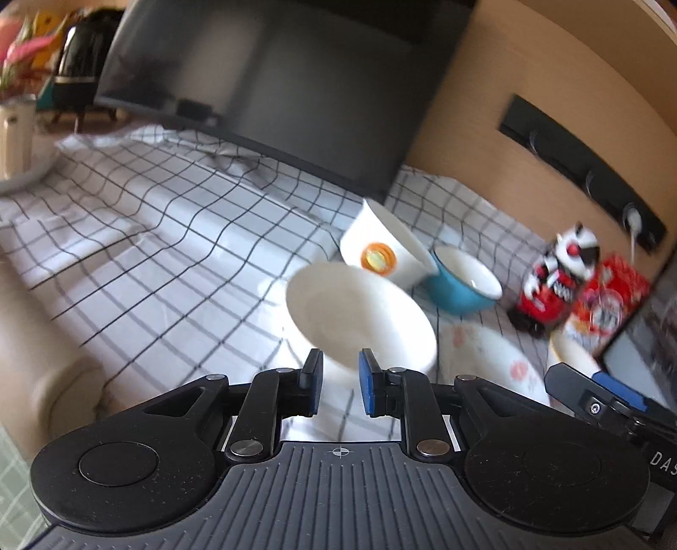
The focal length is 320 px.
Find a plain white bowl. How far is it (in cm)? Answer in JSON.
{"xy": [360, 317], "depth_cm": 37.9}
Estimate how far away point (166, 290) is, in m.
0.31
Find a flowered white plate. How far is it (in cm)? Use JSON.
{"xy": [490, 360], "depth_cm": 41.0}
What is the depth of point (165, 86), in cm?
48.4
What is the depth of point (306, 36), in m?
0.42
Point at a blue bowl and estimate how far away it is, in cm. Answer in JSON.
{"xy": [460, 282], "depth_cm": 43.9}
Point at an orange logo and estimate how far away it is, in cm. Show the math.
Position in the image: (385, 250)
Edge pixels: (362, 250), (396, 265)
Size in pixels = sqrt((396 - 362)**2 + (265 - 250)**2) = 37 px
Physical size ~ 4.7 cm
Depth = focal length * physical size / size in pixels = 320 * 4.7 / 37 = 40.6 cm
